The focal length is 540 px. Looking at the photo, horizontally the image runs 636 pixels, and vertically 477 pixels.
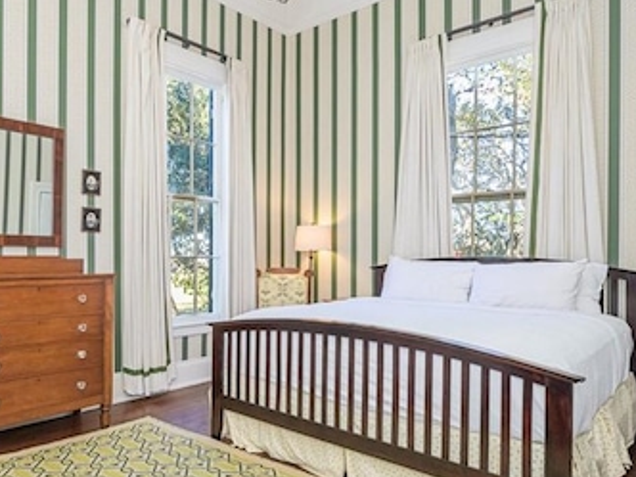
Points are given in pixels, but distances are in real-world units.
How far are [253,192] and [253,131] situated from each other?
23.8 inches

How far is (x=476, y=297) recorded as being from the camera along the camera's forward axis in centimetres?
391

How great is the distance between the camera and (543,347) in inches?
93.9

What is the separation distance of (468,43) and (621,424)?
2893mm

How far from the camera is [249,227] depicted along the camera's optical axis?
502 centimetres

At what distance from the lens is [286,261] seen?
550 centimetres

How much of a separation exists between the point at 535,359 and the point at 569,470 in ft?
1.29

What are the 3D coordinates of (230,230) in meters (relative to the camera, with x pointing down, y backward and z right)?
(-0.07, -4.86, -0.82)

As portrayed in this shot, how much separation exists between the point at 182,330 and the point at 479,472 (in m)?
2.78

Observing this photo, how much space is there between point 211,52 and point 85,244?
214 cm

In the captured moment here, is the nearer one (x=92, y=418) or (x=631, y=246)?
(x=92, y=418)

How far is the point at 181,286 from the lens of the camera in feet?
15.0

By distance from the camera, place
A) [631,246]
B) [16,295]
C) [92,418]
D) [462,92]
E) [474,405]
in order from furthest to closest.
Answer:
[462,92] → [631,246] → [92,418] → [16,295] → [474,405]

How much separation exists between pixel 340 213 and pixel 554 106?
1.87 meters

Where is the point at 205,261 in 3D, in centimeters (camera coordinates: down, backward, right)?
(21, -483, -105)

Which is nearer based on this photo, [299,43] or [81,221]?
[81,221]

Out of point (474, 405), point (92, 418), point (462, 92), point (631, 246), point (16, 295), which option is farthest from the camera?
point (462, 92)

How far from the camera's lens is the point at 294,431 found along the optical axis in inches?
109

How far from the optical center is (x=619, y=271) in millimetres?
3883

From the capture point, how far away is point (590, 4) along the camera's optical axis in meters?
4.15

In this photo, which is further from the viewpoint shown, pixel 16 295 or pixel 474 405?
pixel 16 295

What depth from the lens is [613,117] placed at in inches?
160

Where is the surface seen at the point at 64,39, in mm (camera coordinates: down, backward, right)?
(-1405, -3520, -1784)
